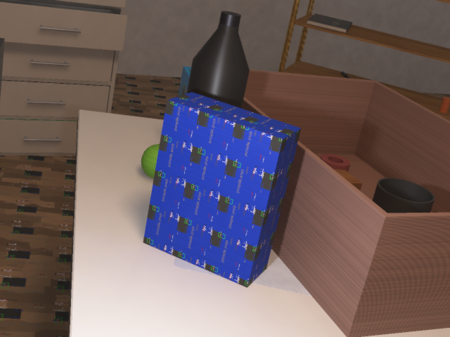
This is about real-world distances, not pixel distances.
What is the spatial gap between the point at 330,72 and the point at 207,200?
5.962ft

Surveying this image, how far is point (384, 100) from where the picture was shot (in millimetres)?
1412

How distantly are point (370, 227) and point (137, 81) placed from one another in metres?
3.34

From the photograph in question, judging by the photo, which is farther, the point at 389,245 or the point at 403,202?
the point at 403,202

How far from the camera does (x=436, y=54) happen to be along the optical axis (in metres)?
2.34

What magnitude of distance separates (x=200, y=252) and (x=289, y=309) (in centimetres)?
14.2

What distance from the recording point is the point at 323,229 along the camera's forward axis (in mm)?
903

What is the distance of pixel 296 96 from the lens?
1.38 m

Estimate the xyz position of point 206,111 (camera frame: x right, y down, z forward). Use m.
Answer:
(-0.024, -0.073, 0.878)

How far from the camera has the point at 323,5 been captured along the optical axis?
14.889 ft

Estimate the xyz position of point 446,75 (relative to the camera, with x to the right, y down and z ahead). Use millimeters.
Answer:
(1699, -716, 5284)

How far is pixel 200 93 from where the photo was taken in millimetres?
1023

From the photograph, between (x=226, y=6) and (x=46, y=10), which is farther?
(x=226, y=6)

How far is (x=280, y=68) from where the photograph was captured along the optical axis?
2457 millimetres

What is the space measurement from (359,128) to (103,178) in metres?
0.60

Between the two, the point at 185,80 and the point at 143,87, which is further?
the point at 143,87

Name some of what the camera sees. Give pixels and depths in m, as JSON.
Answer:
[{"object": "box", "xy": [219, 186], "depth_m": 0.890}]

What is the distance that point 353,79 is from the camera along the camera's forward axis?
1.42 meters
